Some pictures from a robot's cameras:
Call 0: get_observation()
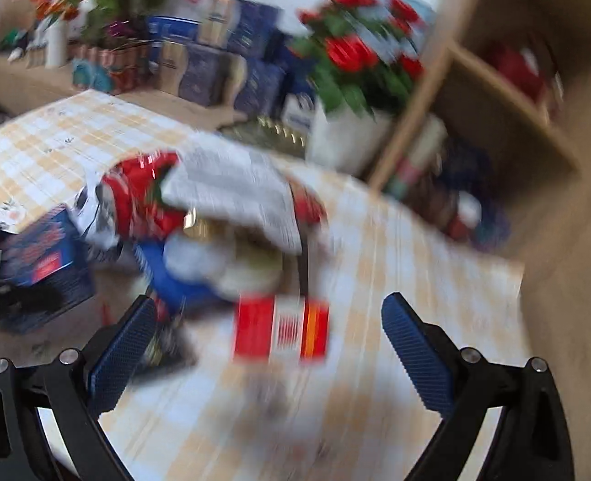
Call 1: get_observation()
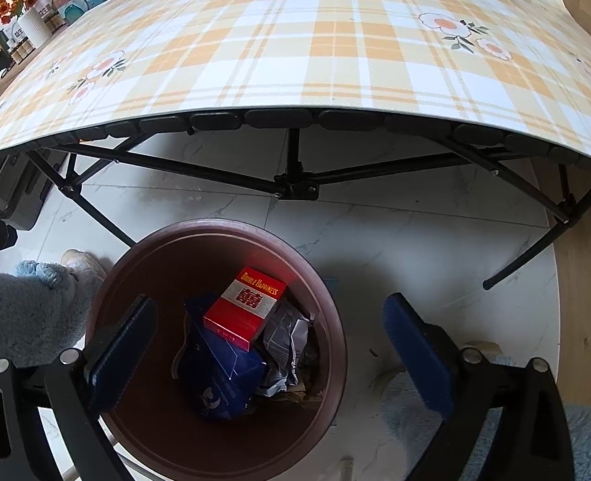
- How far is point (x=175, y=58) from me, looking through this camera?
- 5.4 inches
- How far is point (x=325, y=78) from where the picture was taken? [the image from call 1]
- 4.3 inches
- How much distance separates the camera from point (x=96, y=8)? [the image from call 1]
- 15.1 inches
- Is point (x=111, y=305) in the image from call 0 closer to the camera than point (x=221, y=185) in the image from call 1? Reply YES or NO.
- YES
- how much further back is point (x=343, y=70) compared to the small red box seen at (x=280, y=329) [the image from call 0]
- 6.2 inches
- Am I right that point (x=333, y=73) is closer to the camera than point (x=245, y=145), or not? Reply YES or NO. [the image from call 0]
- YES
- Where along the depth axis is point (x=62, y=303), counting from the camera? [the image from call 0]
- 5.8 inches
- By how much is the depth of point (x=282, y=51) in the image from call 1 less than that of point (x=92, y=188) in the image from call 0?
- 4.3 inches
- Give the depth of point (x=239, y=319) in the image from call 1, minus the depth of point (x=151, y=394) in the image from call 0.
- 3.6 inches
